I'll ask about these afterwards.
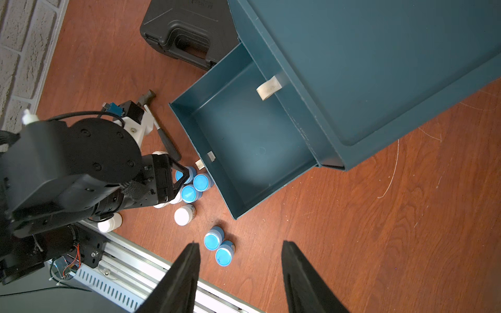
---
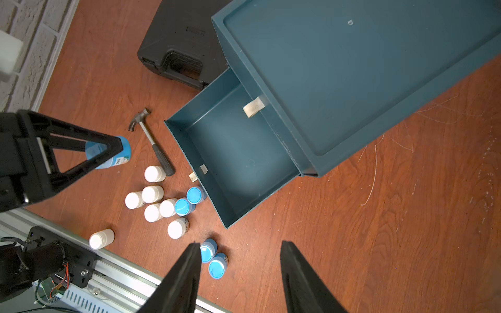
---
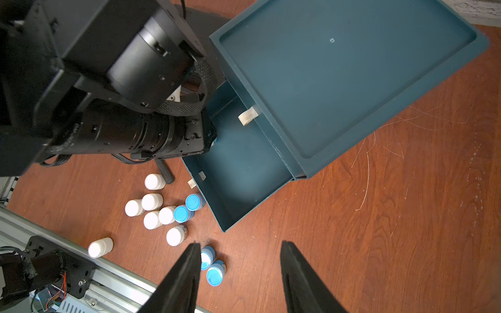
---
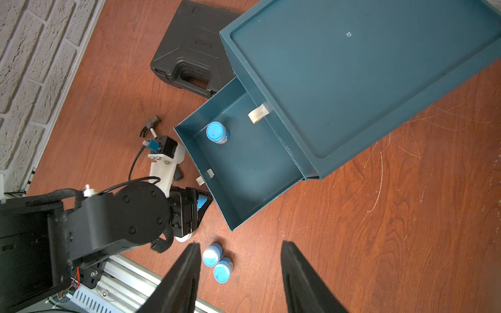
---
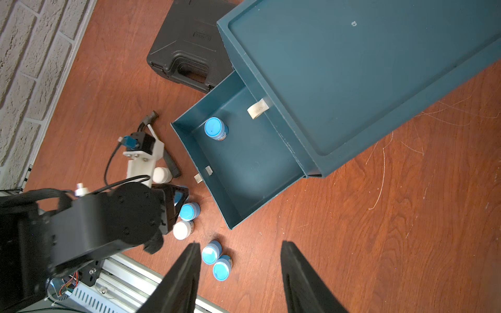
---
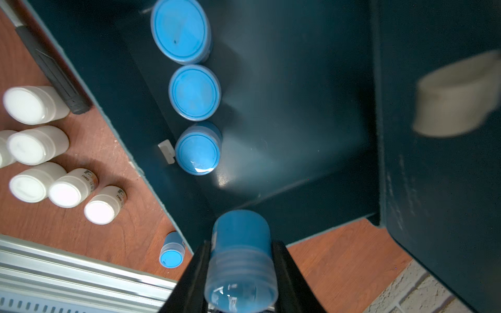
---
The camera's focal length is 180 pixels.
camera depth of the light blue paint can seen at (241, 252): 7.1 cm
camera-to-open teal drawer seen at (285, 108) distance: 16.0 cm
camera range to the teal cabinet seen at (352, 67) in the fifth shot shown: 16.0 cm
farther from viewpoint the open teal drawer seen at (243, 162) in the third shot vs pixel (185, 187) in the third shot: Pixel (185, 187) in the third shot
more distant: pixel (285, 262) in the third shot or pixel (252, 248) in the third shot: Pixel (252, 248) in the third shot
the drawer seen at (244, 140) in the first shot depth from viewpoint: 33.5 cm
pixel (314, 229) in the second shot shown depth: 35.3 cm
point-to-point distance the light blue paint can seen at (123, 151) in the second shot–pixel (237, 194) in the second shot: 19.0 cm
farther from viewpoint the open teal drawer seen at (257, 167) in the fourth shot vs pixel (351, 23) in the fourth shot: The open teal drawer seen at (257, 167) in the fourth shot
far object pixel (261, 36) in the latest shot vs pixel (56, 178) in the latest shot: Pixel (56, 178) in the latest shot
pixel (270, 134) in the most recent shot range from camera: 16.8 cm
